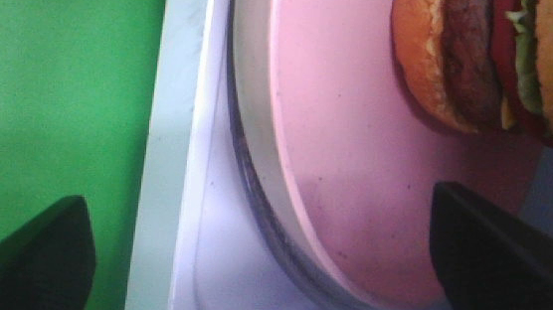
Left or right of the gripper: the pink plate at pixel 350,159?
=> Right
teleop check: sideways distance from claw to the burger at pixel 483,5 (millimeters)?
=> Right: 80 millimeters
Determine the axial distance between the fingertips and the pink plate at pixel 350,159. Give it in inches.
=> 2.7 inches
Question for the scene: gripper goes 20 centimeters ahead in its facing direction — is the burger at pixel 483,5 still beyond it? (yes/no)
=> No
